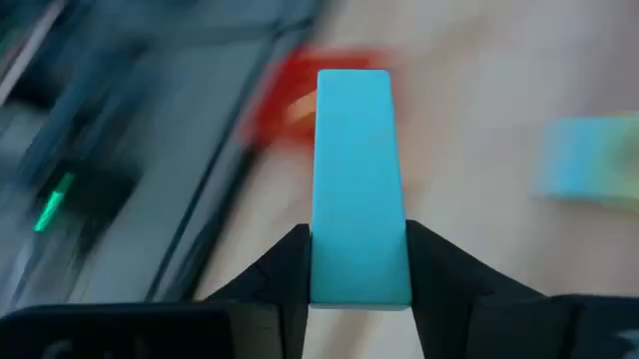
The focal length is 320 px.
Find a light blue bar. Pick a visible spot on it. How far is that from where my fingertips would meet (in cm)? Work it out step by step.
Where the fingertips would meet: pixel (352, 239), depth ≈ 11.0 cm
Light blue bar: pixel (360, 275), depth ≈ 9.1 cm
Ahead = object depth - fingertip depth = 9.1 - 11.0 = -1.9 cm
Right of the fingertips ≈ 0.1 cm
Down from the fingertips ≈ 0.7 cm
Total distance = sqrt(ahead^2 + right^2 + down^2) = sqrt((-1.9)^2 + 0.1^2 + 0.7^2) = 2.0 cm
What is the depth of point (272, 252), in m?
0.083
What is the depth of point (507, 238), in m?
0.247
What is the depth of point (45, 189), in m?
2.237
